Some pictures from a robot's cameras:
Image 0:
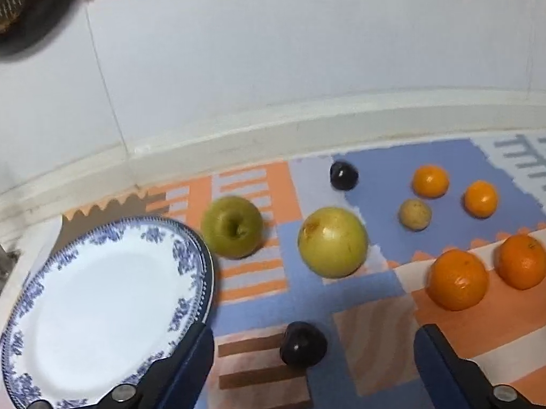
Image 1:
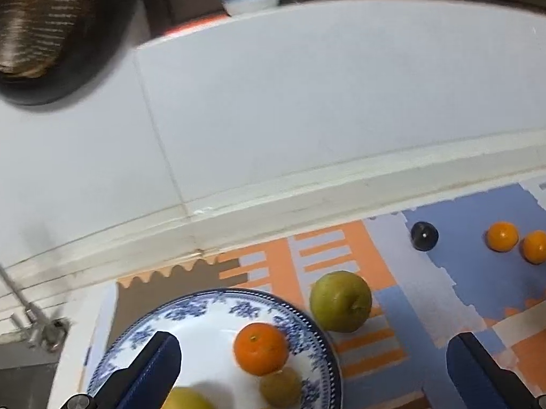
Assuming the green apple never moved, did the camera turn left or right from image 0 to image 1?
left
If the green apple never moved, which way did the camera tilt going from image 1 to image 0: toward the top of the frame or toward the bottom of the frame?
toward the bottom of the frame
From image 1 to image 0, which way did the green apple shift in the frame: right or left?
left
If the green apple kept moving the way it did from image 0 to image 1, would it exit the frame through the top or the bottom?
the bottom
